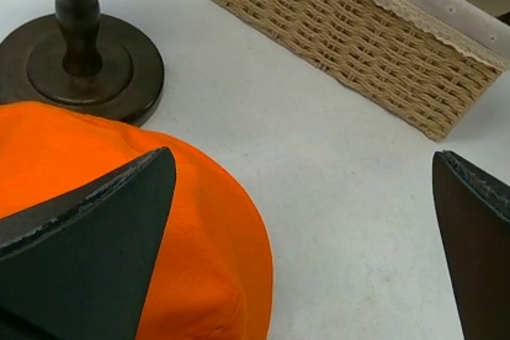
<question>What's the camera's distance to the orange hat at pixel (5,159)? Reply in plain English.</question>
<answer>I'd estimate 17.5 centimetres.</answer>
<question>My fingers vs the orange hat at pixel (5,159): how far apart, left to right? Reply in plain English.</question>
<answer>It comes to 11.1 centimetres left.</answer>
